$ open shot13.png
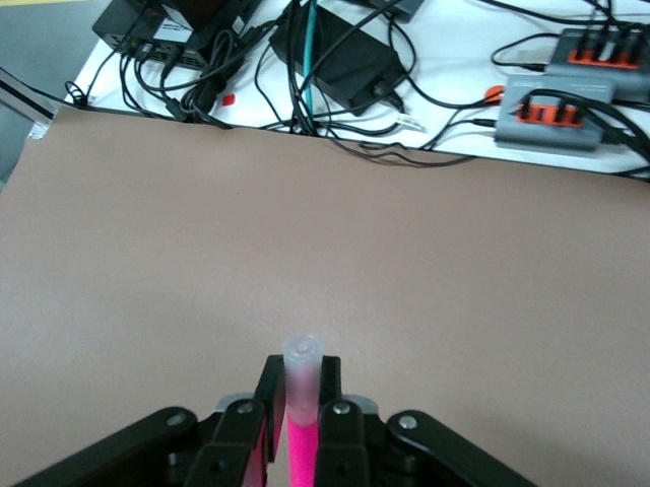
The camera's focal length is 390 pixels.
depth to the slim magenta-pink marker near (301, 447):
168 mm
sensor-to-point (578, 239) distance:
350 mm
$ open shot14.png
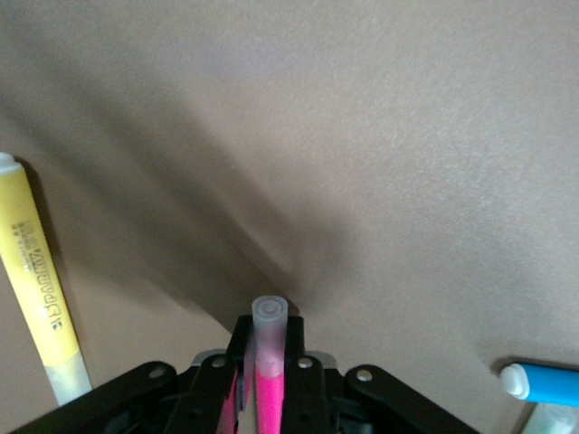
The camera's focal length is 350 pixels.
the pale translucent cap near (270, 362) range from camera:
153 mm
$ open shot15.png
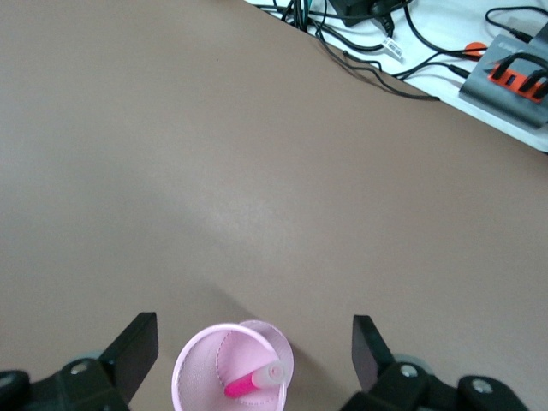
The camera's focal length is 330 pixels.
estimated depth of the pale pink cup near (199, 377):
292 mm
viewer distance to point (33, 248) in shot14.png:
136 mm
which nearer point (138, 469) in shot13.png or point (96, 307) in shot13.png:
Point (138, 469) in shot13.png
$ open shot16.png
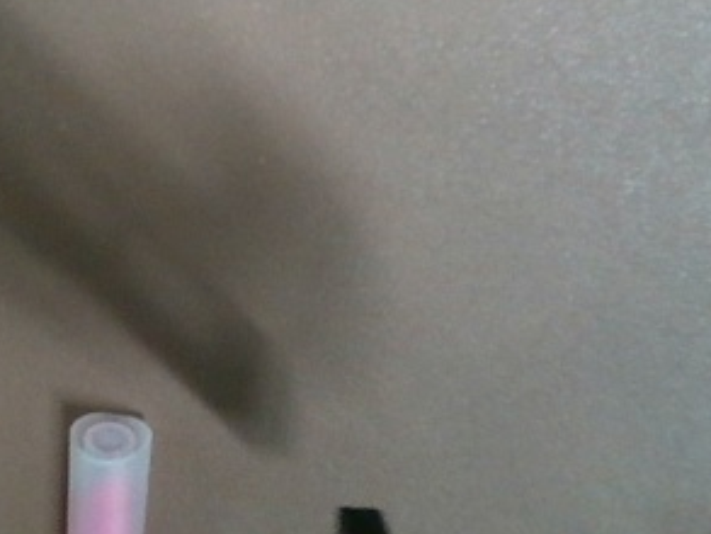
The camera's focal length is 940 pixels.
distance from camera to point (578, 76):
152 mm
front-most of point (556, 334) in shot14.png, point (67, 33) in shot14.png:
Point (67, 33) in shot14.png
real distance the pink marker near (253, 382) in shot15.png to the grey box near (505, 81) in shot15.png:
389 mm
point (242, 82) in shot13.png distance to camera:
564 mm
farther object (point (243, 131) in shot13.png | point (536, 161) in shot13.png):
Point (243, 131) in shot13.png
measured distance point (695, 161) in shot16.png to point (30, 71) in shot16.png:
108 mm
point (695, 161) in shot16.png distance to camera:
161 mm
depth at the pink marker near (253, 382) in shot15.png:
252 mm
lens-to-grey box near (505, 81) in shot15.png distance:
352 mm
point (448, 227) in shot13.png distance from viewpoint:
392 mm
